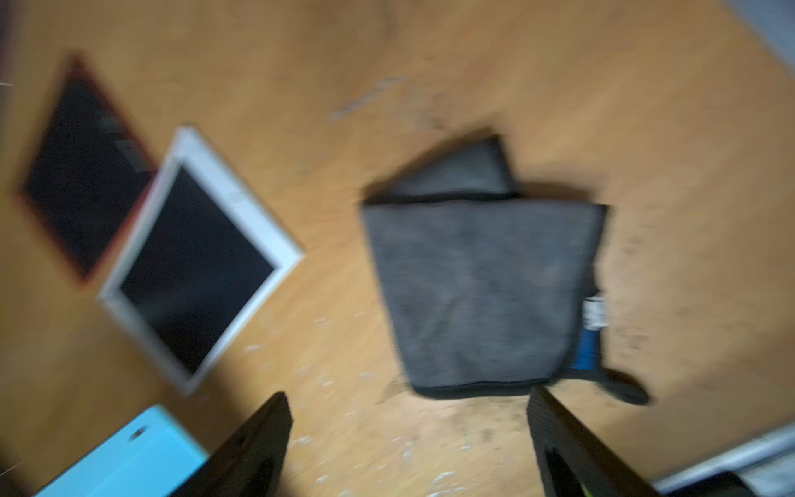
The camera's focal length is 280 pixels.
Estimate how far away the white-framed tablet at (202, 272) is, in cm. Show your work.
Real size ≈ 17.0 cm
Edges: (137, 219), (253, 313)
Size in pixels = sqrt((253 - 137)^2 + (313 - 219)^2) = 149 px
Depth = focal length * real size / size in pixels = 280 * 17.0 / 149 = 31.9 cm
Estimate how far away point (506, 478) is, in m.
0.253
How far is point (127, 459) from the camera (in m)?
0.227
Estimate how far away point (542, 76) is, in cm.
18.1
